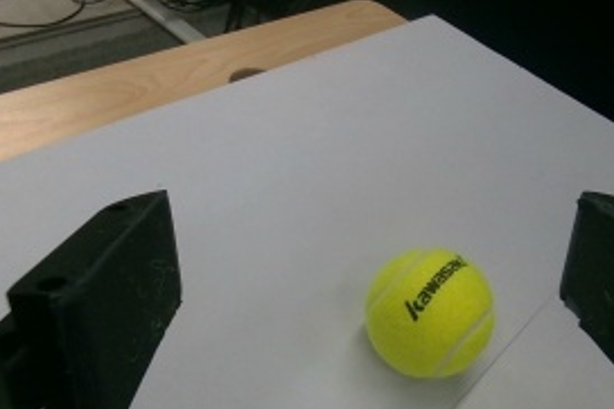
**What does the ball measure across?**
6 cm

